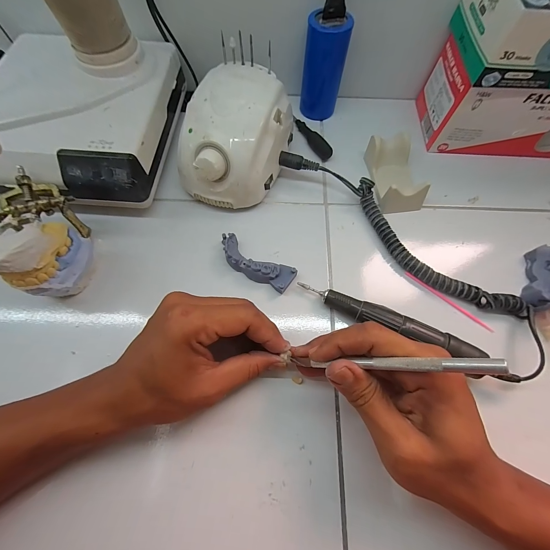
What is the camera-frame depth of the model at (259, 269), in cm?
27.4
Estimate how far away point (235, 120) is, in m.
0.254
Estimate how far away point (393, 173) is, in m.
0.294
